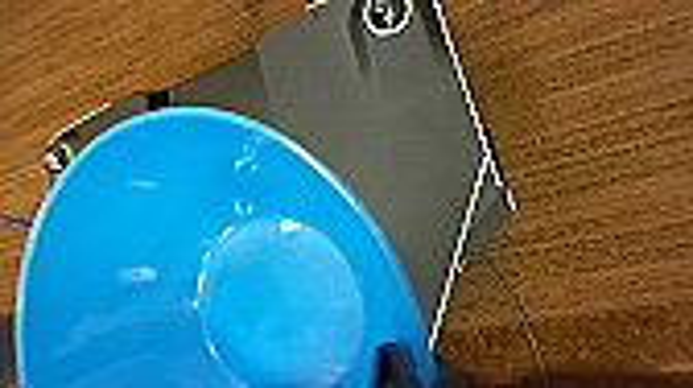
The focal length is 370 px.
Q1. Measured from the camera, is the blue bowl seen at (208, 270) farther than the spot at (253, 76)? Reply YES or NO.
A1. NO

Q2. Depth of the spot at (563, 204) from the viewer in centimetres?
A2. 59.5

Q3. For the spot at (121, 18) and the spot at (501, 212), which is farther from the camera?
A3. spot at (121, 18)

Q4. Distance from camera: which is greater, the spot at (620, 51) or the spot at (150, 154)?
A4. spot at (620, 51)

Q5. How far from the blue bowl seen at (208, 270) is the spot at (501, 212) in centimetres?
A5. 36.5

